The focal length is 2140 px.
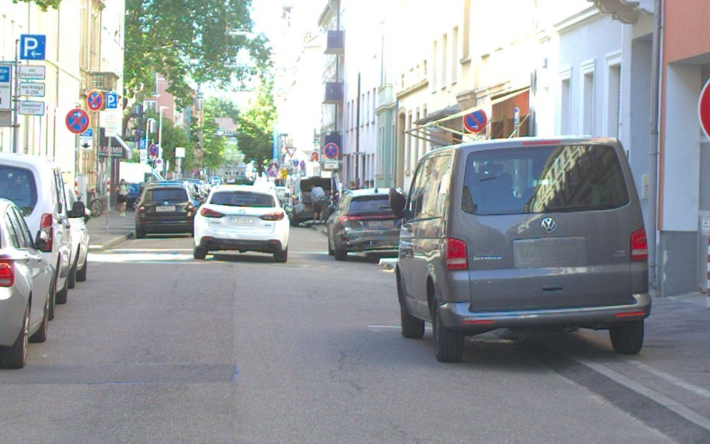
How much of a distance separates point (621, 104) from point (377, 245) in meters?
11.0

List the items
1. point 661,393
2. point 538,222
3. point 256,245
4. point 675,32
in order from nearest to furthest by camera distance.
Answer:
1. point 661,393
2. point 538,222
3. point 675,32
4. point 256,245

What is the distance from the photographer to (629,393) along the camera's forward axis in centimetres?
1659

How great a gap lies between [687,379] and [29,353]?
5321 mm

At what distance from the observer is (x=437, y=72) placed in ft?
227

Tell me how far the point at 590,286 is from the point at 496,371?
1.09 metres

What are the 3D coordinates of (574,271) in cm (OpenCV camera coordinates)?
(189, 42, 1842)

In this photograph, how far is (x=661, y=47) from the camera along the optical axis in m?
31.2

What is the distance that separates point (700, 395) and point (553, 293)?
2785 mm

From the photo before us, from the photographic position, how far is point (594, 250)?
18.4 m

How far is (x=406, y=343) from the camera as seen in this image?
2107cm

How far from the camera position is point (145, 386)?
53.7 ft

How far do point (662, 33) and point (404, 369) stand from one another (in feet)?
43.2

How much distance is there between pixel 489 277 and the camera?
18.3 meters

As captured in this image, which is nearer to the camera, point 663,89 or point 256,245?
point 663,89

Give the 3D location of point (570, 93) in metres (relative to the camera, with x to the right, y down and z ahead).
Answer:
(4.09, -2.42, 40.62)

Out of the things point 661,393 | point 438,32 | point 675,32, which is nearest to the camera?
point 661,393

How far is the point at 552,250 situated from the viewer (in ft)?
60.4

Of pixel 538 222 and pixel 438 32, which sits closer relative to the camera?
pixel 538 222

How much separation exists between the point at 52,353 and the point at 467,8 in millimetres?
40233

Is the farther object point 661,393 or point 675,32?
point 675,32

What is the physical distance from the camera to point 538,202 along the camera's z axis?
18.5 meters

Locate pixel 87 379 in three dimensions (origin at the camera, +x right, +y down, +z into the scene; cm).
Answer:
(-211, 123, 1681)
